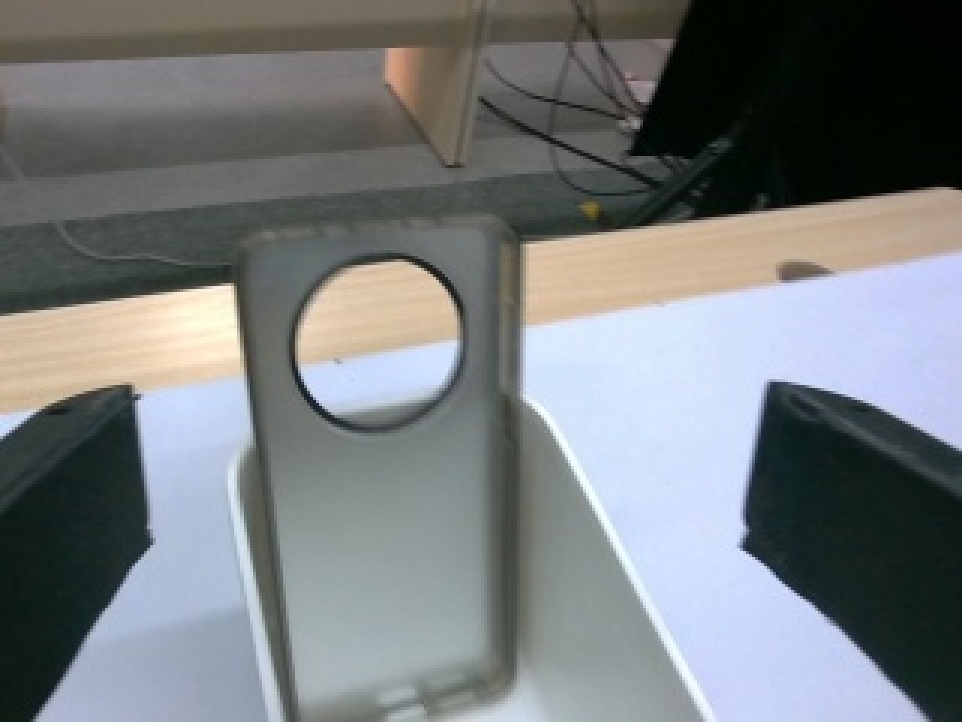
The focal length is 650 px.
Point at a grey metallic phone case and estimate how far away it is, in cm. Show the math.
Location: (386, 494)
Edge pixels: (265, 481), (516, 462)
Span in pixels = √((516 - 265)² + (481 - 462)²) = 252 px
True span ≈ 7.8 cm
Depth = focal length · true span / span in pixels = 650 · 7.8 / 252 = 20.1 cm
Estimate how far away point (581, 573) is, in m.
0.19
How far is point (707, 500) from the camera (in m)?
0.30
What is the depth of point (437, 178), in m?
1.74
